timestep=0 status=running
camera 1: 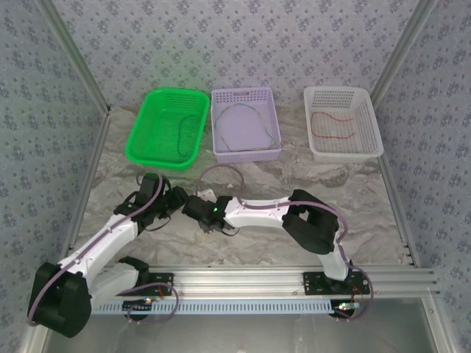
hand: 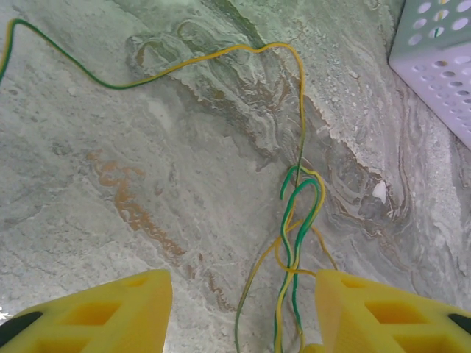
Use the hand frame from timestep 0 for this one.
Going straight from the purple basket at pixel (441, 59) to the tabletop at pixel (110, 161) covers 23.6 centimeters.
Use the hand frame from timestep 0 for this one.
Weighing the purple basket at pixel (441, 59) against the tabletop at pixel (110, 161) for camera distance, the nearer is the tabletop.
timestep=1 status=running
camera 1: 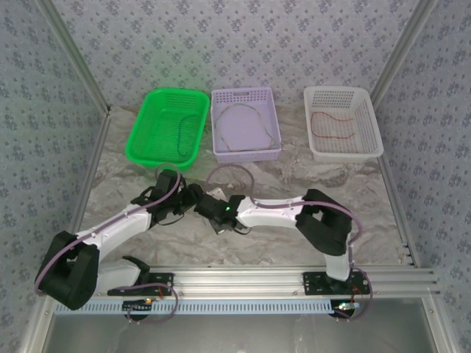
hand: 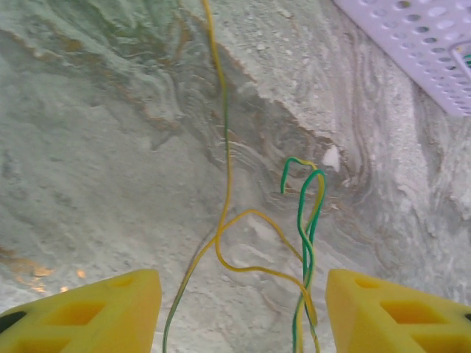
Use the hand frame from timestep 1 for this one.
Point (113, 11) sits 12.0 centimeters from the camera.
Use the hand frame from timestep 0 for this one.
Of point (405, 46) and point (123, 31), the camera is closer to point (123, 31).
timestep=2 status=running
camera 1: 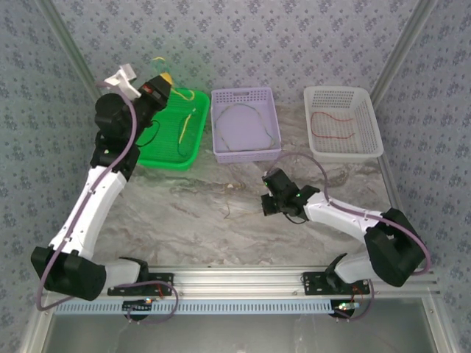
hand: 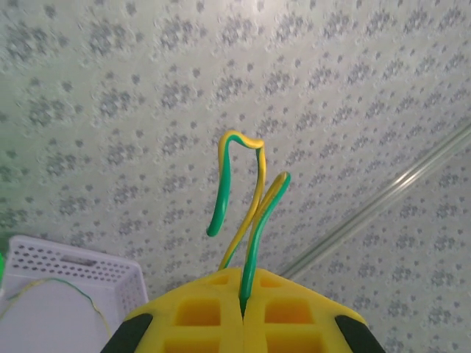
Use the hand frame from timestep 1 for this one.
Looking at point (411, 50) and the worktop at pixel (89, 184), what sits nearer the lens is the worktop at pixel (89, 184).
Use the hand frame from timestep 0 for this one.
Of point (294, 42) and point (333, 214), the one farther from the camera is point (333, 214).
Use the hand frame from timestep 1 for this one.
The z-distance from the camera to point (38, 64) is 10.7 centimeters.
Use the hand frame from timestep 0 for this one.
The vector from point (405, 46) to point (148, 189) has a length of 22.9 centimeters.
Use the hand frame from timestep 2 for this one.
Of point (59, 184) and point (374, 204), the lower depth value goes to point (59, 184).
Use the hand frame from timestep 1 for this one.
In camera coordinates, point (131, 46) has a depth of 12.5 centimeters.
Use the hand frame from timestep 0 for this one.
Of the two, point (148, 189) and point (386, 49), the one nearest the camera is point (148, 189).
